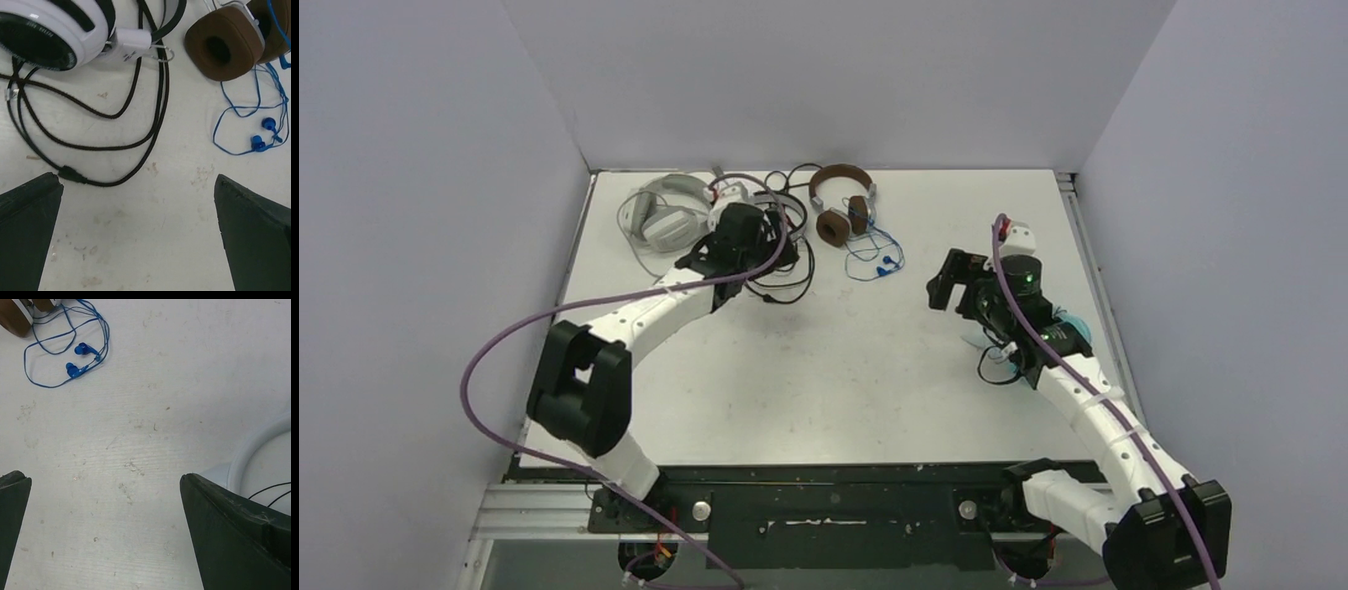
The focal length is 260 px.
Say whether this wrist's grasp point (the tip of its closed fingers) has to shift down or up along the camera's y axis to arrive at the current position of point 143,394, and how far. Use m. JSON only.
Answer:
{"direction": "up", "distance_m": 0.082}

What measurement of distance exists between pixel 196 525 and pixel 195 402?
22.1 centimetres

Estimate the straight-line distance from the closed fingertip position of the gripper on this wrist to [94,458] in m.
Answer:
0.195

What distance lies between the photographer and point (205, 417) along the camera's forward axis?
1.063 feet

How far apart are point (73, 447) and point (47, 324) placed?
7.73 inches

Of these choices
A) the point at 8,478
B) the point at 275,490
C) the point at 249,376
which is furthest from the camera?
the point at 249,376

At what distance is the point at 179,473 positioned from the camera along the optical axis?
318 millimetres

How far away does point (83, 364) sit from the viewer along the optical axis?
0.361 metres

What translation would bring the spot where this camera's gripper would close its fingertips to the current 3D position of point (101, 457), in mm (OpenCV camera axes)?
(-34, -2, 189)

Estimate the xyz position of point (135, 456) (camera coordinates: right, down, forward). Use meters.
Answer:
(-0.013, 0.015, 0.329)

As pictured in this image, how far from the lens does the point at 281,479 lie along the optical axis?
301 mm

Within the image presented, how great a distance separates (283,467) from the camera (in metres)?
0.302

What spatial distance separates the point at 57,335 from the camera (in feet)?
1.226

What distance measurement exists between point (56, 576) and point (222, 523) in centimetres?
29.6

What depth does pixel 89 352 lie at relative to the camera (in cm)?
36.0

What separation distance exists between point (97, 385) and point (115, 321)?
95 millimetres

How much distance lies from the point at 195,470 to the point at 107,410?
0.438 feet

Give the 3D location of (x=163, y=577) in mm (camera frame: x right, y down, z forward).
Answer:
(20, 151, 303)

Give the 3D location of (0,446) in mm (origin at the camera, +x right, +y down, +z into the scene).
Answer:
(-213, 3, 362)

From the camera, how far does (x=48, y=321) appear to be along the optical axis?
381mm

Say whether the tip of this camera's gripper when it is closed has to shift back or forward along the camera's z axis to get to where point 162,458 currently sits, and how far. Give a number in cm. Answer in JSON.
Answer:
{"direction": "forward", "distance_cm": 17.7}

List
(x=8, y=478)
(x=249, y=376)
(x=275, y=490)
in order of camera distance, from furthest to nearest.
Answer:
(x=249, y=376) > (x=275, y=490) > (x=8, y=478)

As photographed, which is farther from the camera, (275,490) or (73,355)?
(73,355)

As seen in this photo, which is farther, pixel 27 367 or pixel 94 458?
pixel 27 367

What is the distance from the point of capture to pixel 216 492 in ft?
0.360

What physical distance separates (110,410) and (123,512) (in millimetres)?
132

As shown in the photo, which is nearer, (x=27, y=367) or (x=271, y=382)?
(x=271, y=382)
